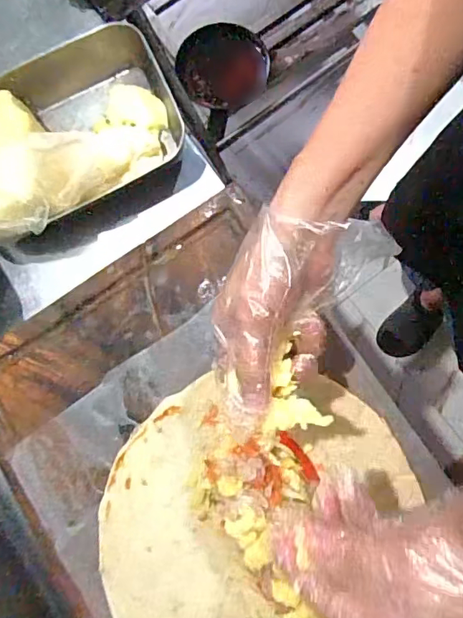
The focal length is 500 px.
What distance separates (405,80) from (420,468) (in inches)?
11.63

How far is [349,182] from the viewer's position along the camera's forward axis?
30.9 cm

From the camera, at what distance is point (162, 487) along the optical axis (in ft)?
1.435

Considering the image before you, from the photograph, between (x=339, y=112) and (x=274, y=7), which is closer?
(x=339, y=112)

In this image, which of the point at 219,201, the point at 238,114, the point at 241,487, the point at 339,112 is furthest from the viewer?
the point at 238,114

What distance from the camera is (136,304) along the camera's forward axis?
0.449 meters

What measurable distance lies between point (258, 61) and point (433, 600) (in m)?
1.080

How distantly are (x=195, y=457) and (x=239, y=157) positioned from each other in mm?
968

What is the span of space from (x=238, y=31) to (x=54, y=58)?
0.737m

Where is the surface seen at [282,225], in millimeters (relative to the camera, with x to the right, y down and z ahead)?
(32, -52, 298)

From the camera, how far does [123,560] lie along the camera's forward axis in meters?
0.436

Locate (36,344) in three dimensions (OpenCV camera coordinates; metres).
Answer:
(-0.170, 0.027, 0.463)

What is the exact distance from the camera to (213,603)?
0.427 meters

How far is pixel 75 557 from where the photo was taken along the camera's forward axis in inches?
17.67

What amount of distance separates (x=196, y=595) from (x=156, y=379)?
170 mm

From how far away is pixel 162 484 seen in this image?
43.7 centimetres

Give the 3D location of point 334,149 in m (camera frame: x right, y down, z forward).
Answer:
(0.065, -0.102, 0.298)

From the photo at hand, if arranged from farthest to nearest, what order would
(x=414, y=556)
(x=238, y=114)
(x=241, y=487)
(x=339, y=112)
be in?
1. (x=238, y=114)
2. (x=241, y=487)
3. (x=339, y=112)
4. (x=414, y=556)

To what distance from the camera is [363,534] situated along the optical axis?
0.280 metres

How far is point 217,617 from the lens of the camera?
1.394ft

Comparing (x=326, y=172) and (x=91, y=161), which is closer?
(x=326, y=172)

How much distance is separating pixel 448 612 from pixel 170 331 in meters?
0.279

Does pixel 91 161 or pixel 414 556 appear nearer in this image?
pixel 414 556
